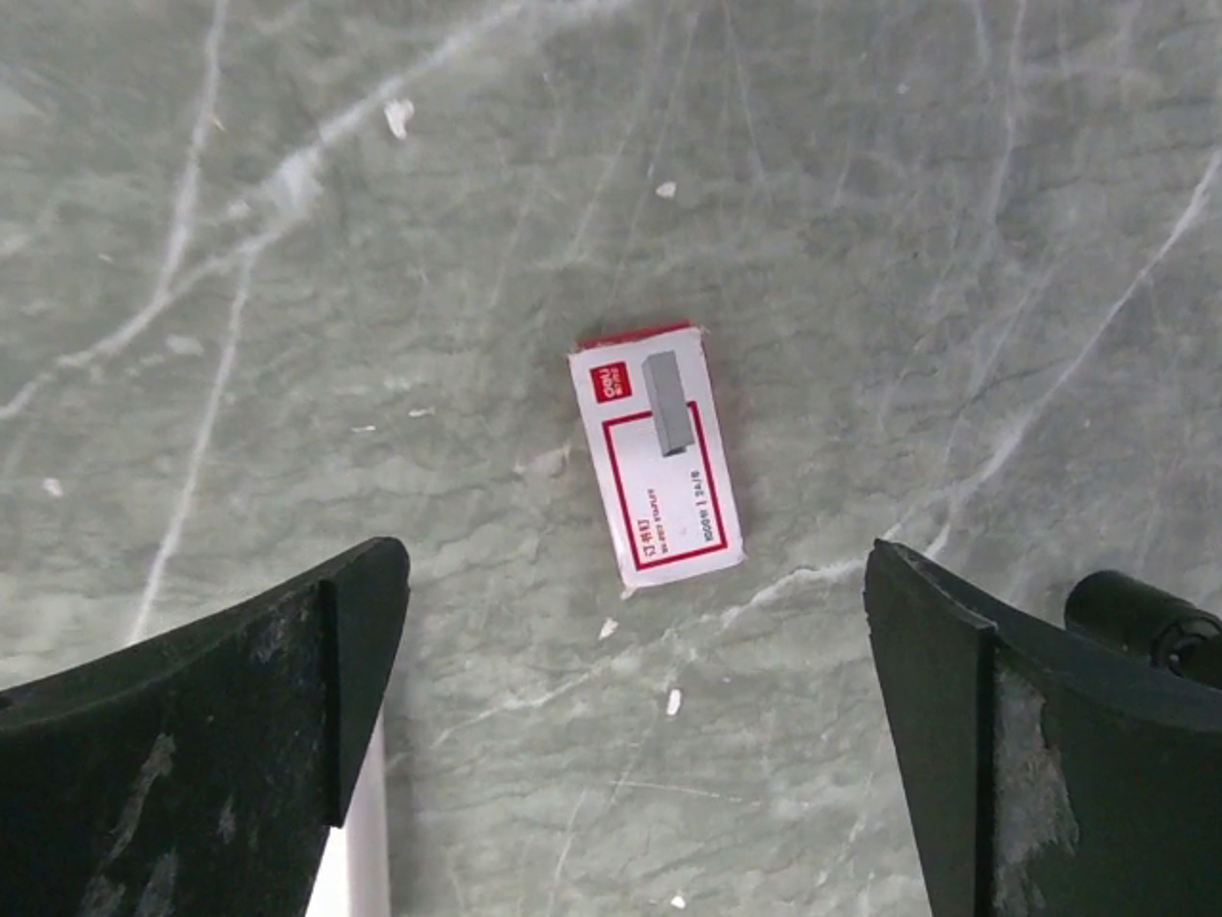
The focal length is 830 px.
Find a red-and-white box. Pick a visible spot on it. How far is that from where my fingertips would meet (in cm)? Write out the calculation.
Where the fingertips would meet: at (634, 559), depth ≈ 14.9 cm
Red-and-white box: at (665, 486), depth ≈ 23.3 cm
Ahead = object depth - fingertip depth = 23.3 - 14.9 = 8.4 cm
Right of the fingertips ≈ 0.6 cm
Down from the fingertips ≈ -1.0 cm
Total distance = √(ahead² + right² + down²) = √(8.4² + 0.6² + (-1.0)²) = 8.5 cm
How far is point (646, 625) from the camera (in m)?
0.254
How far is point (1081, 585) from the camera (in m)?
0.266
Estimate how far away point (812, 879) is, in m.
0.270
